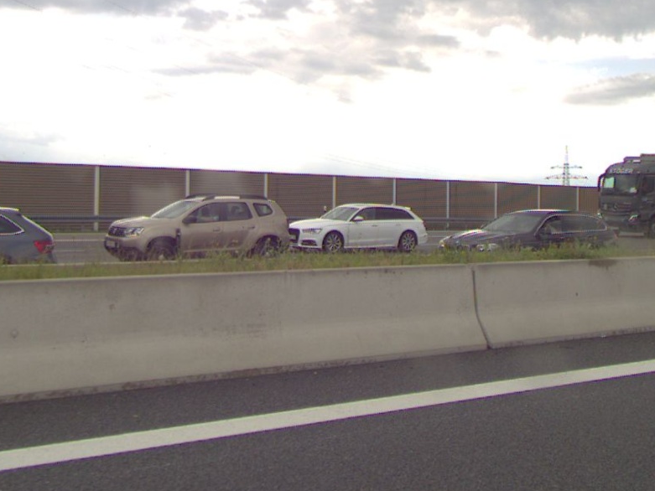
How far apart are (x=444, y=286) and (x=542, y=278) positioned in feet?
4.59

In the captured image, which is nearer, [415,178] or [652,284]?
[652,284]

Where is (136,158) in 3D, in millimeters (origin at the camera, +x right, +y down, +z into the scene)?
(-9215, -4011, 38942)

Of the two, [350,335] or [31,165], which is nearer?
[350,335]

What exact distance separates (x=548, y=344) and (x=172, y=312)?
382 cm

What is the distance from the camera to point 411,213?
26.7 metres

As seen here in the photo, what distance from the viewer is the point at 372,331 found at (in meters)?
7.53

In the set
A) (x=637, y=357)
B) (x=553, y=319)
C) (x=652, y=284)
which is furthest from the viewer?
(x=652, y=284)

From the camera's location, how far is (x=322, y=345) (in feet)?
23.3

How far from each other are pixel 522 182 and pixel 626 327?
52.3 m

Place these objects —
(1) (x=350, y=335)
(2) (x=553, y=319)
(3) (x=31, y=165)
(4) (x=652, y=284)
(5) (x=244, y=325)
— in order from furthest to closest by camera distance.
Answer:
(3) (x=31, y=165), (4) (x=652, y=284), (2) (x=553, y=319), (1) (x=350, y=335), (5) (x=244, y=325)

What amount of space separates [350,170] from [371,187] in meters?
1.93

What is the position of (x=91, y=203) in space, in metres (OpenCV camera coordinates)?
(-11.04, -1.90, 37.76)

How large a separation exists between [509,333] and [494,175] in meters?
50.9

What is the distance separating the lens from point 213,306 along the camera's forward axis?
21.7 feet

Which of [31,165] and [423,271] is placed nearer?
[423,271]

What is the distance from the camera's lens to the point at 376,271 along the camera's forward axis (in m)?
7.64

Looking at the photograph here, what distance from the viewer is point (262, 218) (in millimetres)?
19094

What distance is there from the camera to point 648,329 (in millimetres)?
9417

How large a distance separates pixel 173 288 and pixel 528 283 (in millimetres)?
4053

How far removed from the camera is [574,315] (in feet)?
29.7

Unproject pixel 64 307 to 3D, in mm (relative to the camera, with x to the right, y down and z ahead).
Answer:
(-1921, 441, 5898)

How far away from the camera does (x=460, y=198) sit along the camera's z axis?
55746 millimetres
